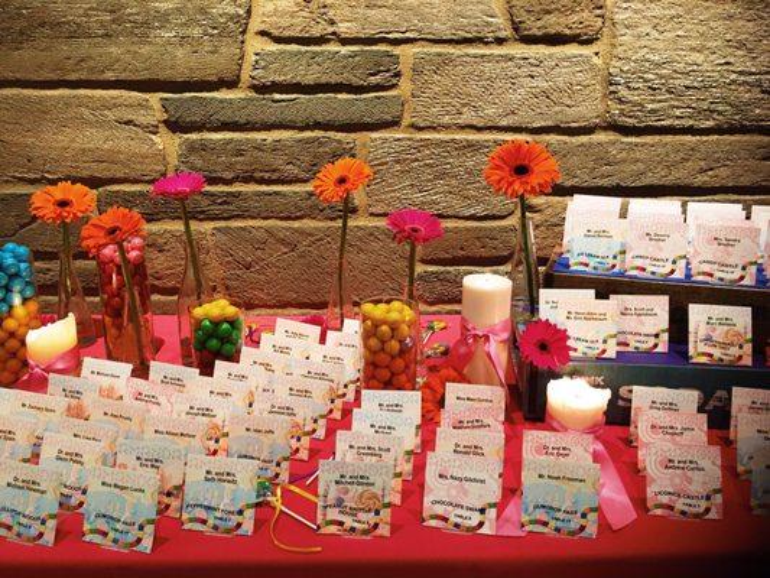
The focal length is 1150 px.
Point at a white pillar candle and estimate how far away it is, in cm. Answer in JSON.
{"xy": [483, 317], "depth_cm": 154.8}
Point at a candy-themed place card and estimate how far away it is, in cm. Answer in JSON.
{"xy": [120, 509], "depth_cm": 131.9}
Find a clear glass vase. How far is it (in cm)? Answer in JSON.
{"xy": [189, 302], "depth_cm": 167.5}
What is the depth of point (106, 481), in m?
1.33
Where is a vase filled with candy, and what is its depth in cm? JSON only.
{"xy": [390, 343], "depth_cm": 151.9}
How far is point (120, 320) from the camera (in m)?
1.67
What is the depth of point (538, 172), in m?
1.51
